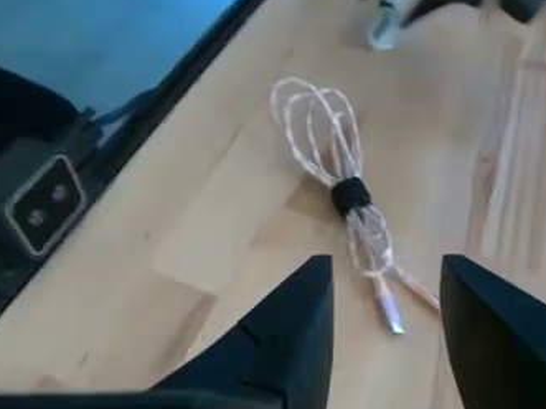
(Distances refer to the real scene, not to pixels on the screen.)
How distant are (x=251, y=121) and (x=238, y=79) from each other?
0.147 ft

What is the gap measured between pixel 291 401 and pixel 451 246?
0.933 feet

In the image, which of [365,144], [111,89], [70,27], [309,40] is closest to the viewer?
[365,144]

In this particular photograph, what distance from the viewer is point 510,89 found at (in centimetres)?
41.8

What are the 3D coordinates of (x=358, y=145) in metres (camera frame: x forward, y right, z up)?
(0.364, 0.060, 0.040)

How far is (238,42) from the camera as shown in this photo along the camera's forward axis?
43.5 centimetres

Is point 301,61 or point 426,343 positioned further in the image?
point 301,61

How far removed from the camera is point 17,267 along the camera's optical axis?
303 mm

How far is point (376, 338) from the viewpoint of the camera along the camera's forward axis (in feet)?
0.949

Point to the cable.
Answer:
(337, 183)

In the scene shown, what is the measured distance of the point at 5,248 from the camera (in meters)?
0.291

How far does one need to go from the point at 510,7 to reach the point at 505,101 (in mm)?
79

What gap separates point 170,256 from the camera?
1.036ft

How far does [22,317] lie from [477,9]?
1.471 feet

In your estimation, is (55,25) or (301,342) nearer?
(301,342)

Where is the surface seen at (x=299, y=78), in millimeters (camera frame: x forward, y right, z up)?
(413, 22, 98)

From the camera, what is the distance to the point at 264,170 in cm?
35.6

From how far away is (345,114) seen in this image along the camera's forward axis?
391 millimetres
